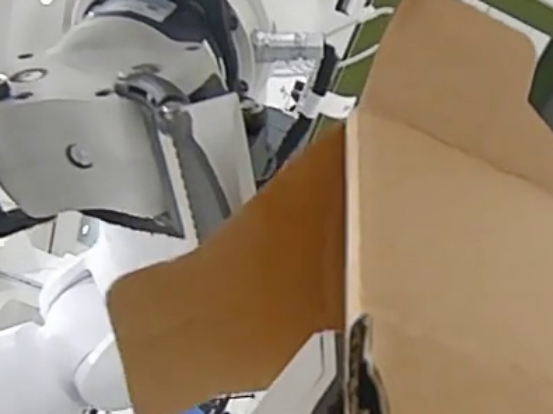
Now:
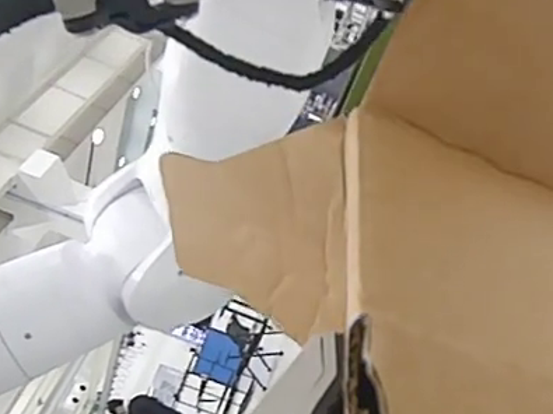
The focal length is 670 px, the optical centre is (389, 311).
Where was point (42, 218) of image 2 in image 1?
[4, 286]
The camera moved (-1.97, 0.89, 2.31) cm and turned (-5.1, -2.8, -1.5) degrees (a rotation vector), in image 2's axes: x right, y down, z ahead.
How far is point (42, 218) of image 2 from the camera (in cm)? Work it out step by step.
Match in image 1: (4, 286)
Lens distortion: too large to triangulate
Estimated depth ≈ 518.8 cm
